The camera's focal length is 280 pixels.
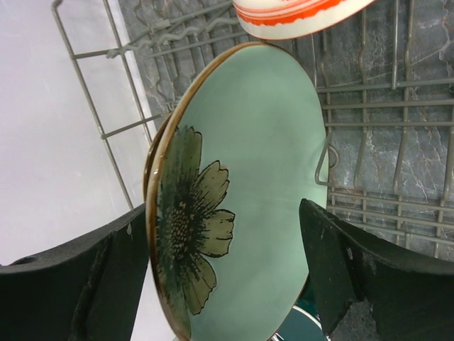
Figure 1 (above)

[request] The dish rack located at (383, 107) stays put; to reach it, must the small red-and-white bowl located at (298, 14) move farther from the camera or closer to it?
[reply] farther
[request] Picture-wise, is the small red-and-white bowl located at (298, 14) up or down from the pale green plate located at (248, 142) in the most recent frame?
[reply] up
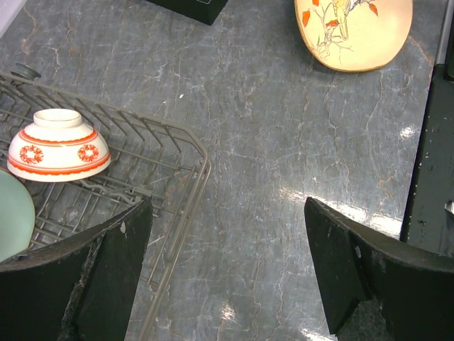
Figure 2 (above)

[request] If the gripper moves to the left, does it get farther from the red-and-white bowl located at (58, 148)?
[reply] nope
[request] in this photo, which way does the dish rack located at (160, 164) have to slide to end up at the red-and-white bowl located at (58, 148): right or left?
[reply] left
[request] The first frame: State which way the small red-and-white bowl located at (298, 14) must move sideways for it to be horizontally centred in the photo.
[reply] left
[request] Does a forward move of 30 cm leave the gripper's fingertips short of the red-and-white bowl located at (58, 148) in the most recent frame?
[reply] nope
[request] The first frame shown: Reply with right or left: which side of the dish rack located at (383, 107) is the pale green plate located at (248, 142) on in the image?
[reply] left
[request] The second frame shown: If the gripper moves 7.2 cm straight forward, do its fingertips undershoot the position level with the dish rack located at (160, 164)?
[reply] yep
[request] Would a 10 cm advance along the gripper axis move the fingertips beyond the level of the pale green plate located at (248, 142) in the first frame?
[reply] yep
